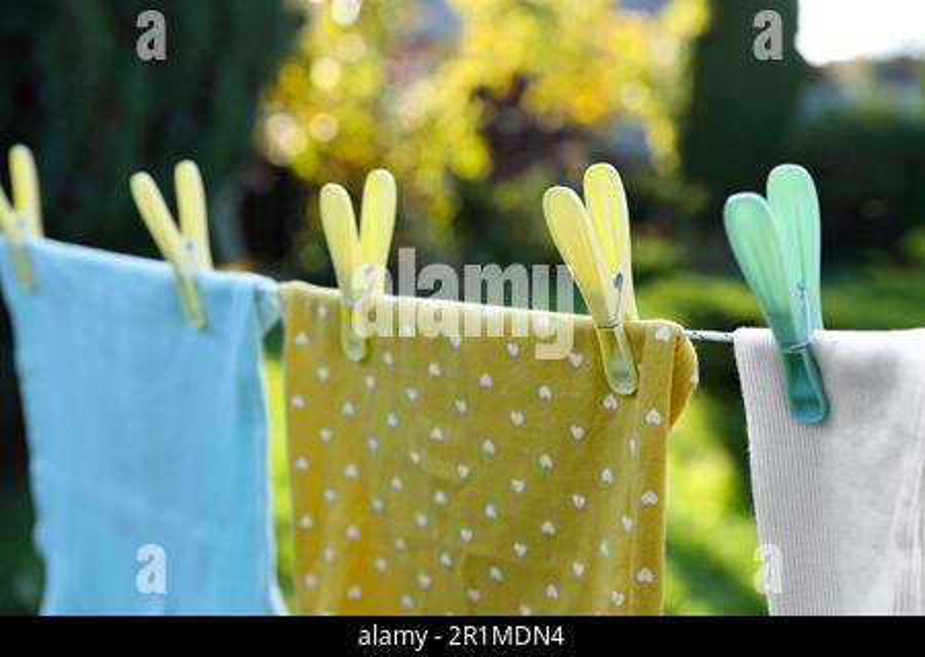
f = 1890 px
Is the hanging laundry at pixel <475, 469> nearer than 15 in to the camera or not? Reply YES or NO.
NO.

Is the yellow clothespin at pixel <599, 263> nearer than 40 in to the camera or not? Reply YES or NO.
YES.

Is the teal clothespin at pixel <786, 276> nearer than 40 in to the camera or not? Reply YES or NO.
YES.

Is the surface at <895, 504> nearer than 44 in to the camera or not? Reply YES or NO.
YES.

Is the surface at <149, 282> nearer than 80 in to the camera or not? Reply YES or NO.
YES.

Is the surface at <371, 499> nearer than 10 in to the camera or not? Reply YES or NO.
NO.

